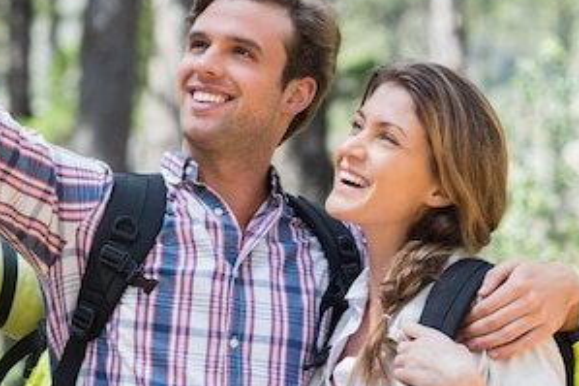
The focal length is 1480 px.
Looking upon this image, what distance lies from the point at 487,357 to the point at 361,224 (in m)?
0.41

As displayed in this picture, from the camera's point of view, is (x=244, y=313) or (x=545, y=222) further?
(x=545, y=222)

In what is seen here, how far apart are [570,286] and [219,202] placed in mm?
729

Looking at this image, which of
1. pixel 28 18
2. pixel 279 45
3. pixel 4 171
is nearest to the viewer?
pixel 4 171

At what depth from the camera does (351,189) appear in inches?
110

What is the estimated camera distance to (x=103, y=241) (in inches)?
109

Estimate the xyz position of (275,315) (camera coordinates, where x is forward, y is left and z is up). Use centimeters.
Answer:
(288, 3, -24)

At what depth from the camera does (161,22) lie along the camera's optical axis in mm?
9542

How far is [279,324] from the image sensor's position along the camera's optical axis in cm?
288

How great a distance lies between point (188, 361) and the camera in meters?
2.78

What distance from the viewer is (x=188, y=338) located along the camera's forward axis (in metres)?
2.79

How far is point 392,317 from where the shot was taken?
271 cm

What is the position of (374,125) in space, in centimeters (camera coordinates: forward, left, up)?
(281, -16, 13)

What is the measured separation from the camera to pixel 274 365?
2.84 metres

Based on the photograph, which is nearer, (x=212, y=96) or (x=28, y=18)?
(x=212, y=96)

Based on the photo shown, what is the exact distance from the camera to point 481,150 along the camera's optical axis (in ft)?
9.04

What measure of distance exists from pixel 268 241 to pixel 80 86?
21.9 feet

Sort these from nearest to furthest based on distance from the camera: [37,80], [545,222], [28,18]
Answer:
[545,222] < [28,18] < [37,80]

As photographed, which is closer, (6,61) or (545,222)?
(545,222)

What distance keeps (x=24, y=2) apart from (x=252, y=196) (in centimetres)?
941

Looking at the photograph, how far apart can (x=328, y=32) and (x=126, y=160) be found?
22.0ft

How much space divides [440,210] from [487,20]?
4277 centimetres

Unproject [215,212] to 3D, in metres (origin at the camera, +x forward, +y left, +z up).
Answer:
(2.96, 0.15, -0.04)
